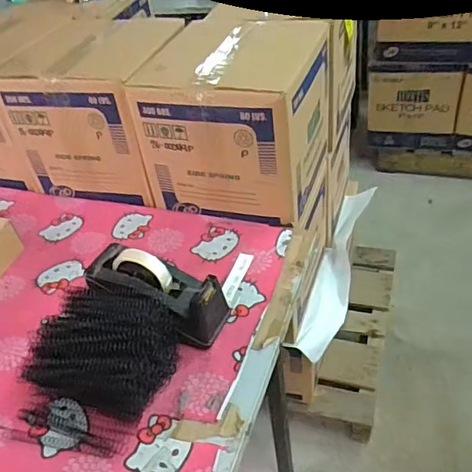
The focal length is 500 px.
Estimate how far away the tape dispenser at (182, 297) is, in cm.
71.9
